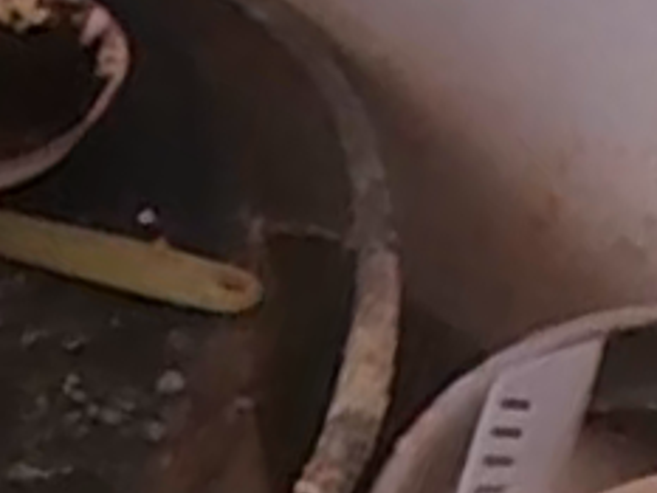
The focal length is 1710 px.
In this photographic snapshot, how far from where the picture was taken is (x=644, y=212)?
0.839 m

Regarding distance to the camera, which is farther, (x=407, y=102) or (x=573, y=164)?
(x=407, y=102)

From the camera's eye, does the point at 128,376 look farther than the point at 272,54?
No

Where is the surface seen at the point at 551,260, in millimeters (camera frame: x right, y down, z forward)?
(120, 8, 915)

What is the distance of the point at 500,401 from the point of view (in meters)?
0.691

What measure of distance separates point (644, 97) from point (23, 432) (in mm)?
314

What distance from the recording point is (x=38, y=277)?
2.540 ft

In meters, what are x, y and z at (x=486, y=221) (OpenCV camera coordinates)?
(0.088, -0.014, 0.957)

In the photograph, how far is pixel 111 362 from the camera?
741 millimetres

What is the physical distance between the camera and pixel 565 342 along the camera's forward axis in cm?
75.2

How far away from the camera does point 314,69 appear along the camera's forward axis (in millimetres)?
939

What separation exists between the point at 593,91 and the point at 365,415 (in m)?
0.197

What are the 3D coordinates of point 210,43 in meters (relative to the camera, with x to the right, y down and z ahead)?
(-0.064, -0.110, 0.933)

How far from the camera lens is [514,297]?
3.149 feet

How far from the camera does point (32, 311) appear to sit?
76.1 cm

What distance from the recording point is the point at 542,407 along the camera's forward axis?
0.708 metres

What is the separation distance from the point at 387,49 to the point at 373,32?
12 millimetres

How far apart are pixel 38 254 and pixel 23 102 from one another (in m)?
0.089

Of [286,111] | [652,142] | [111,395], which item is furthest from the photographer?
[286,111]

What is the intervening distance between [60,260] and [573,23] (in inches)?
10.26

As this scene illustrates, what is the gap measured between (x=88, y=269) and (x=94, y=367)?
0.053m

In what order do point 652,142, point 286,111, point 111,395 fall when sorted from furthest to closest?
point 286,111, point 652,142, point 111,395

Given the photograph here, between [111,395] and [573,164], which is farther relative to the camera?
[573,164]
